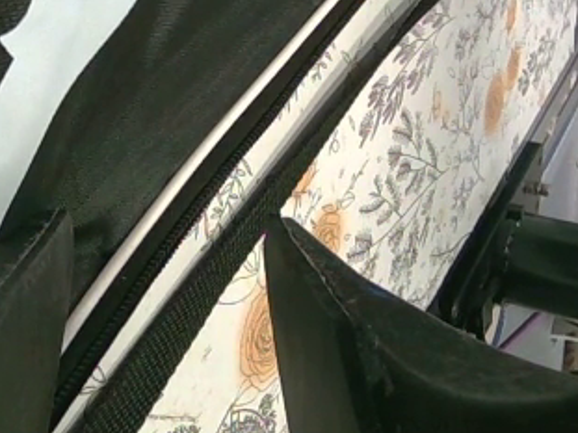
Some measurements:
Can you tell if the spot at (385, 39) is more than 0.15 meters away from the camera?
yes
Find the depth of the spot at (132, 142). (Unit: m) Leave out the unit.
0.161
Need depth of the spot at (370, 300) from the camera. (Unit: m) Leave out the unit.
0.103
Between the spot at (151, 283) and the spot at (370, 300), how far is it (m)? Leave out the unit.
0.094
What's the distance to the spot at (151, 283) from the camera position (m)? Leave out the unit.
0.184
